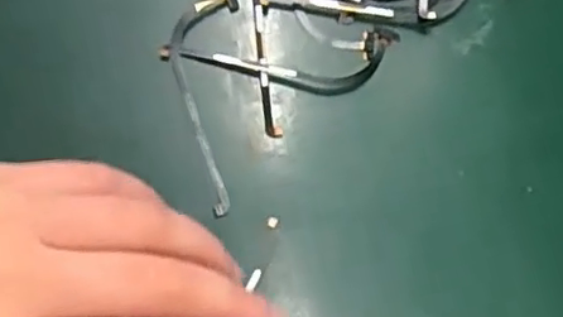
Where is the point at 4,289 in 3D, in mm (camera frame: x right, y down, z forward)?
(-71, 34, 201)

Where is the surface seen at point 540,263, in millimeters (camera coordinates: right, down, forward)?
(97, 39, 287)

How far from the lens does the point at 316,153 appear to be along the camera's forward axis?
283mm

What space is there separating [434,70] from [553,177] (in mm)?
61

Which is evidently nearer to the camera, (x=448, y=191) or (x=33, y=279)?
(x=33, y=279)

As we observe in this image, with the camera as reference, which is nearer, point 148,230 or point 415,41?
point 148,230

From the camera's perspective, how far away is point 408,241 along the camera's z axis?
28.3cm

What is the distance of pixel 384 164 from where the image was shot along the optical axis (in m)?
0.285

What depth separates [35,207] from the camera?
21.5 centimetres

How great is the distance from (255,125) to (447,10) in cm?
8.8

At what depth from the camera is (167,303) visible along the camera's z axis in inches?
8.46

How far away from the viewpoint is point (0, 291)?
20.0 centimetres

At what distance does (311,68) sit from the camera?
0.285 m

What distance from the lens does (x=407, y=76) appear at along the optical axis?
290mm

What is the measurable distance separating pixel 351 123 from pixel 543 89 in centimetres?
7.8

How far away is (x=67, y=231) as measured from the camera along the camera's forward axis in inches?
8.48

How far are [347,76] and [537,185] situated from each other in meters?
0.083

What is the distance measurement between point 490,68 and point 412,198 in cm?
6.0

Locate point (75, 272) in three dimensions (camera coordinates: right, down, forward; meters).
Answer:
(-0.056, 0.031, 0.211)

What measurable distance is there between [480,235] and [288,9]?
0.368ft
